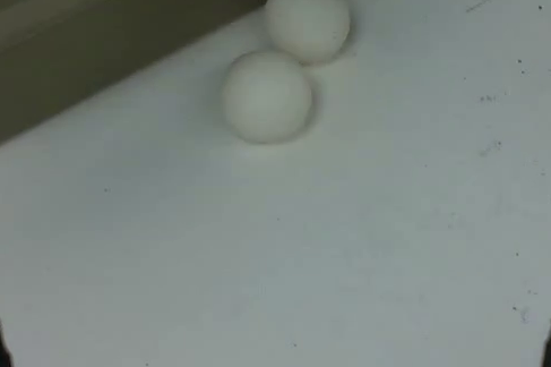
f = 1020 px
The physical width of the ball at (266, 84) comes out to 1.5 inches.
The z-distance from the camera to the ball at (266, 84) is 16.7 inches.
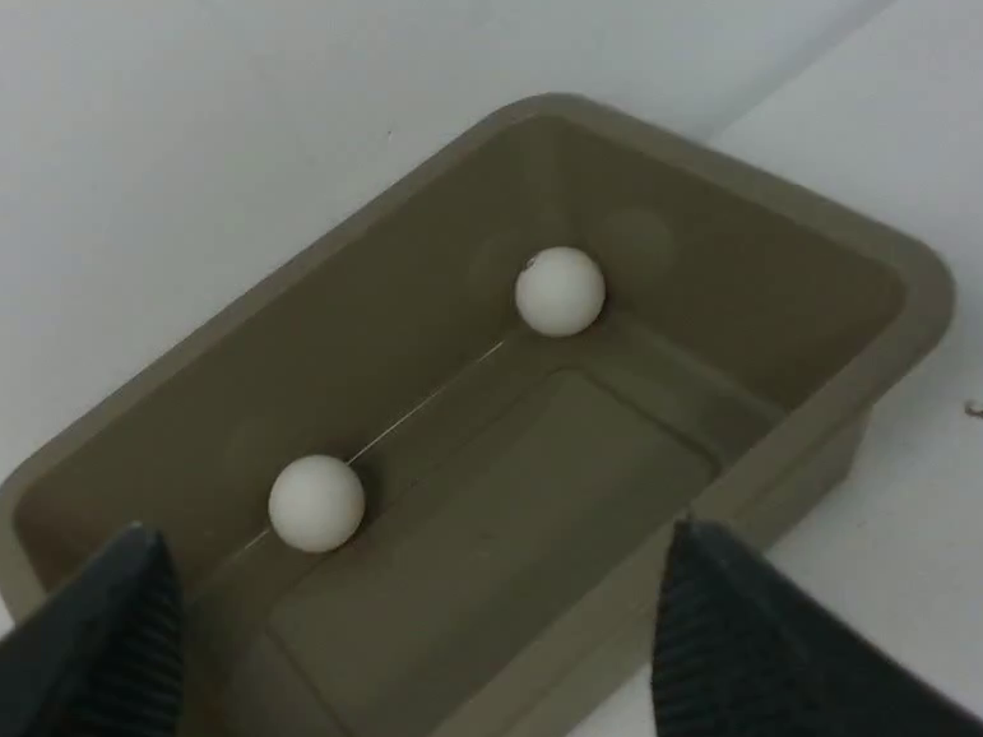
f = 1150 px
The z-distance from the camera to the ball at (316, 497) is 18.6 inches.
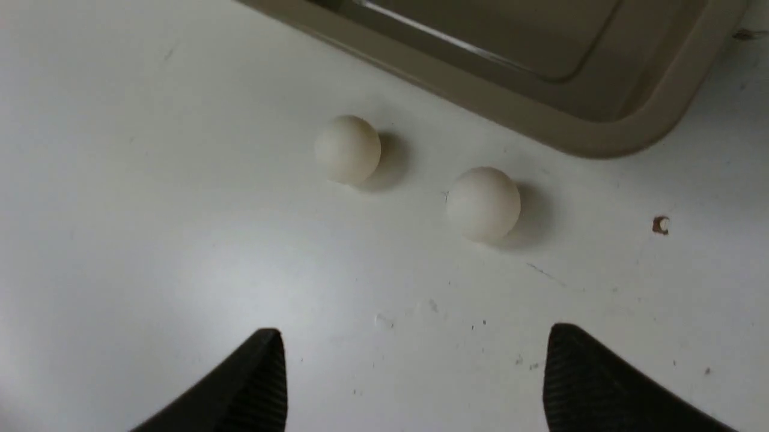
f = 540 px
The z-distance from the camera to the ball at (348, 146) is 12.2 inches.
